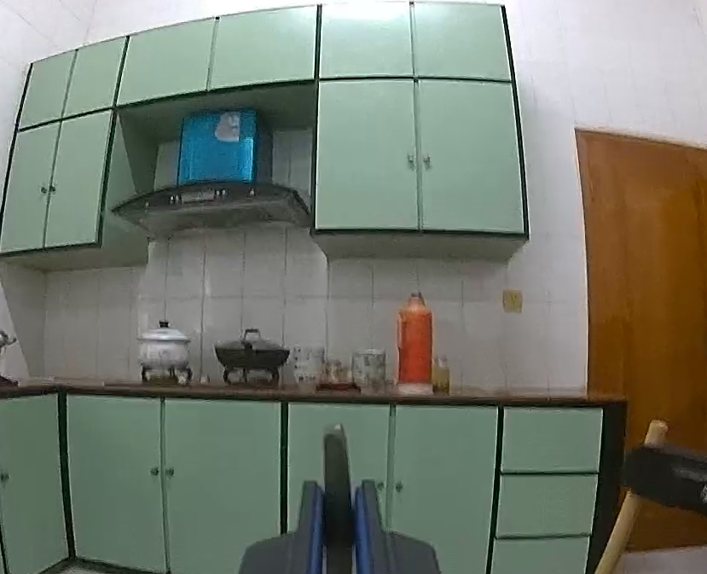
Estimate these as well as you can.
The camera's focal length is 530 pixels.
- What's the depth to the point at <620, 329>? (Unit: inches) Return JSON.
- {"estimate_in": 86.5}
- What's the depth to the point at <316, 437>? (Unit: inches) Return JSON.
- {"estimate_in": 67.7}
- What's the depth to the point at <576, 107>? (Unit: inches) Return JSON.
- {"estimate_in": 93.0}
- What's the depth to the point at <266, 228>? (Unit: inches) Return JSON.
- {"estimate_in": 95.1}
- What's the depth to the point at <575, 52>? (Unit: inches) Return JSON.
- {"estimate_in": 94.7}
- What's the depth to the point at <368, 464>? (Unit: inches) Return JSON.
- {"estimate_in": 66.3}
